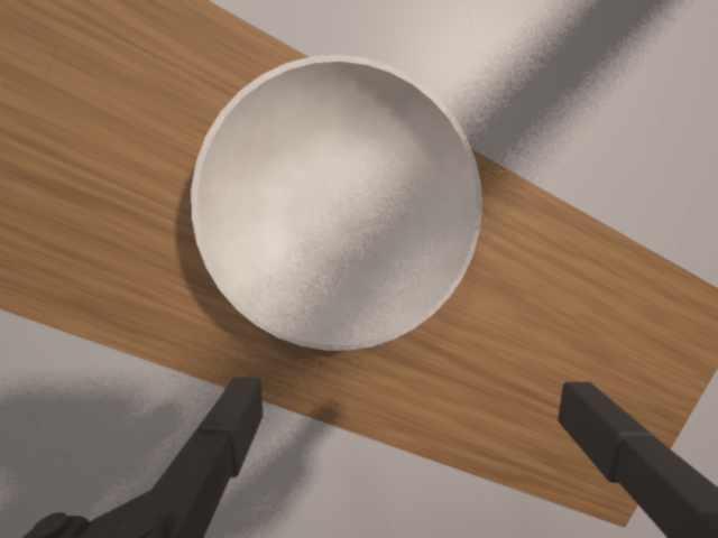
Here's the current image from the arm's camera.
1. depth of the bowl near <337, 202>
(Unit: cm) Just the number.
21.9
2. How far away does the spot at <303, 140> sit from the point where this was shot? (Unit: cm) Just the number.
20.8
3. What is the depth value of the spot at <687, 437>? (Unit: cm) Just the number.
29.5
